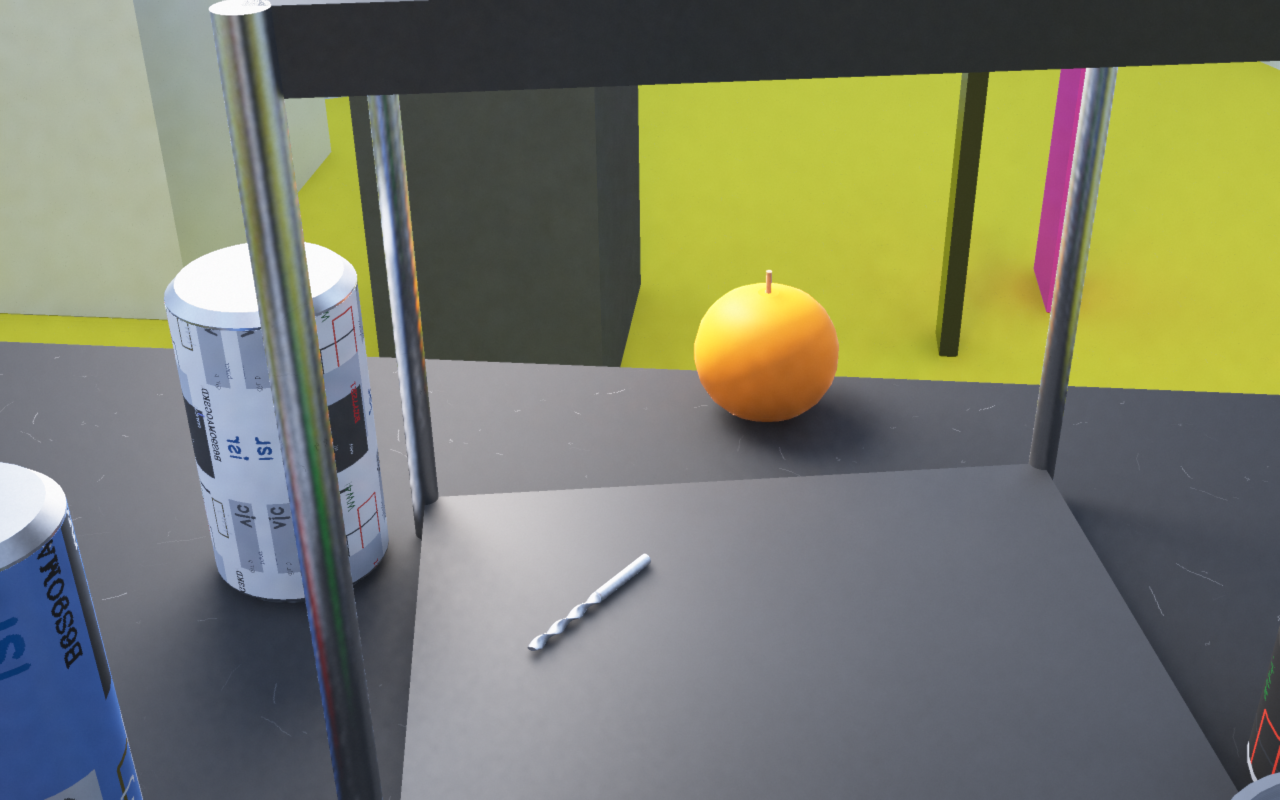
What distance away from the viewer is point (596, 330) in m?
2.226

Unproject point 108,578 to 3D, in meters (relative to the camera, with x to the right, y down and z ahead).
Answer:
(-0.205, 0.069, 0.557)

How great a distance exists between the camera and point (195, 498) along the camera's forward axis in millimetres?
604

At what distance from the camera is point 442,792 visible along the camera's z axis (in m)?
0.436

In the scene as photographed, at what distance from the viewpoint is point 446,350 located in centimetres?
227.3

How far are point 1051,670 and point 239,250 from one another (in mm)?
319

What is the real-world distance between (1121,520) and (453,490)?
27.3 centimetres

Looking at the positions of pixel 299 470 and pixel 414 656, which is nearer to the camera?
pixel 299 470

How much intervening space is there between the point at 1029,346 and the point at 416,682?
87.46 inches

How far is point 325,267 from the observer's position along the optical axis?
51.1 cm

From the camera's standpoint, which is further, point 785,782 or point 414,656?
point 414,656

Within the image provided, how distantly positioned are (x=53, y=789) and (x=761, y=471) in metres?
0.321

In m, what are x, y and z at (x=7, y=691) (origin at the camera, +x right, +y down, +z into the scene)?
(-0.158, 0.073, 0.361)

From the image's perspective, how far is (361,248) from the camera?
9.697 ft

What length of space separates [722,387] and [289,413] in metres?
0.355

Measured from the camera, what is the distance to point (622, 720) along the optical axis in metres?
0.462

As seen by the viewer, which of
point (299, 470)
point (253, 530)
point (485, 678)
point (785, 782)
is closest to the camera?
point (299, 470)

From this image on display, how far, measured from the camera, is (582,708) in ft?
1.531

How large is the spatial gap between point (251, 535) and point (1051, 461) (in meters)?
0.313

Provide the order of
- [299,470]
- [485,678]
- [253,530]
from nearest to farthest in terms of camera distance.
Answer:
[299,470], [485,678], [253,530]

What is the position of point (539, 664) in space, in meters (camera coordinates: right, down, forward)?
(-0.034, 0.089, 0.485)

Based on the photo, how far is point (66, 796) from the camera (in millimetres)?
384
